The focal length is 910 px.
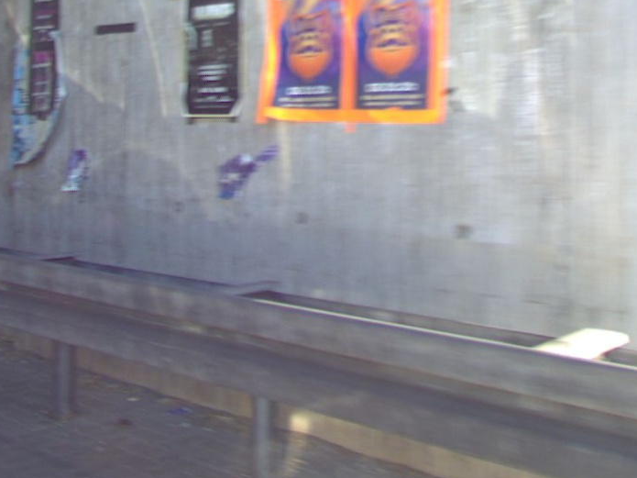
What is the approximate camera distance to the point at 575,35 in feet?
10.0

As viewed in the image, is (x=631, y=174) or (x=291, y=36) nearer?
(x=631, y=174)

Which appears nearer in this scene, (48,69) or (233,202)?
(233,202)

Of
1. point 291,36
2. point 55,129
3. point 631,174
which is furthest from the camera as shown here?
point 55,129

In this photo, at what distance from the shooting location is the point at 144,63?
462cm

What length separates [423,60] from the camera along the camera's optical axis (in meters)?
3.49

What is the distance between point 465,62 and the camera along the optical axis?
11.0ft

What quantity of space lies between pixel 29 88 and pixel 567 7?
343 centimetres

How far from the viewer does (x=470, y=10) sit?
331 cm

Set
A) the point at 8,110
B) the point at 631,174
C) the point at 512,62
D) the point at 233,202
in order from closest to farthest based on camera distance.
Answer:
the point at 631,174 < the point at 512,62 < the point at 233,202 < the point at 8,110

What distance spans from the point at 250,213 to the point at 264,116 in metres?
0.43

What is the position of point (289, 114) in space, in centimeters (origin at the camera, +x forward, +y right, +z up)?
(394, -13, 52)

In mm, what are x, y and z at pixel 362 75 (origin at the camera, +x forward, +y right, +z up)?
(3672, 182, 644)

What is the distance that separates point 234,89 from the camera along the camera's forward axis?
419 cm

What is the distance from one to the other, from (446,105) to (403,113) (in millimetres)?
200

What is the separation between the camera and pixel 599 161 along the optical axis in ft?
9.90

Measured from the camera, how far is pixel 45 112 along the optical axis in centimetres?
523

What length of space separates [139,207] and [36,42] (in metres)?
1.37

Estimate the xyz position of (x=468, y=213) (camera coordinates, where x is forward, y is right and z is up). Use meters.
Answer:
(3.38, 0.56, 0.09)

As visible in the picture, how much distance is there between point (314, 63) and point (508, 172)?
1036 millimetres

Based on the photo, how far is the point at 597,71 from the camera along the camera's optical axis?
118 inches

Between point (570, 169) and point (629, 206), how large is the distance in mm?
243
